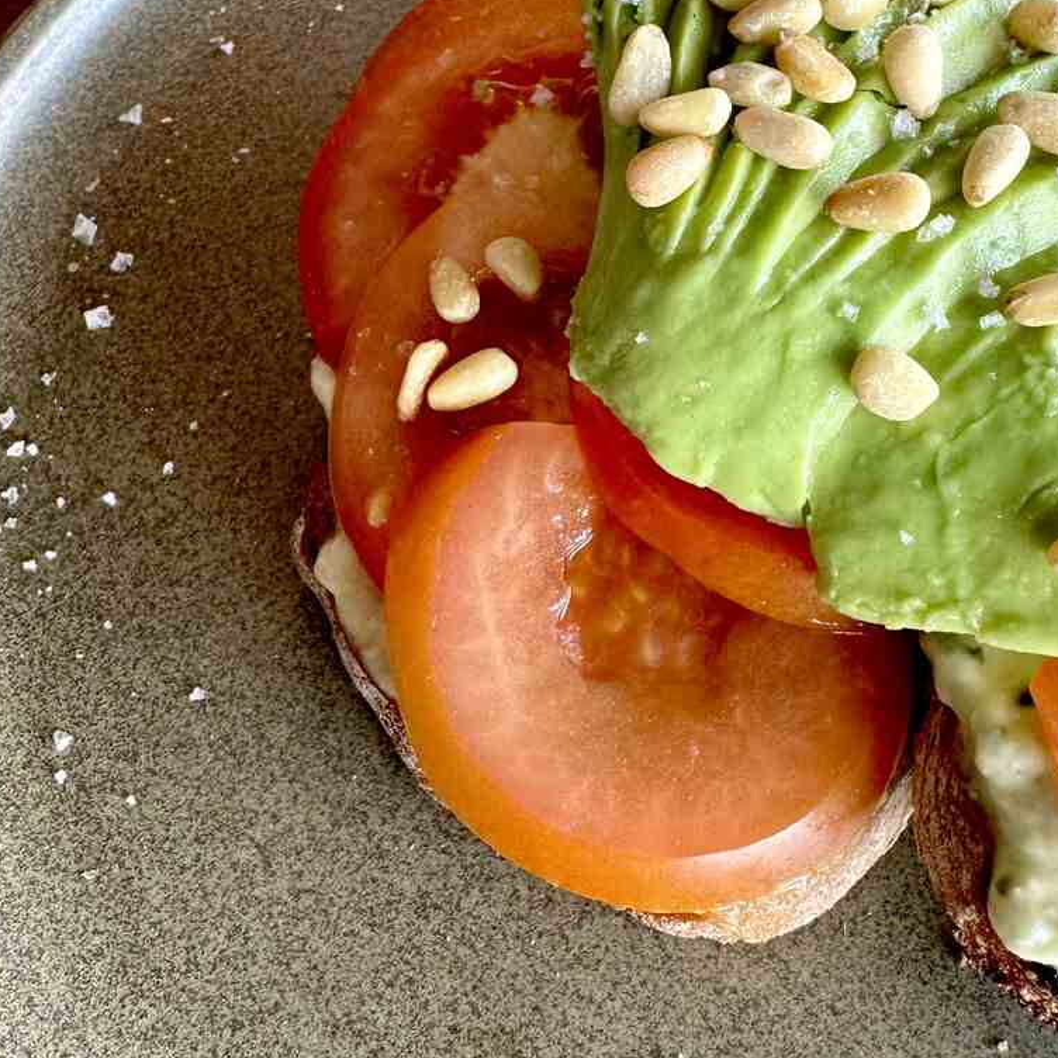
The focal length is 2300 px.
Q1. So how long's the red tomato slice at (625, 695)? Give it in cm. Roughly is fine. Leave out the unit.
A1. 6

Q2. i need the depth for the red tomato slice at (625, 695)
Give it in cm. Roughly is fine. Leave out the unit.
A2. 28

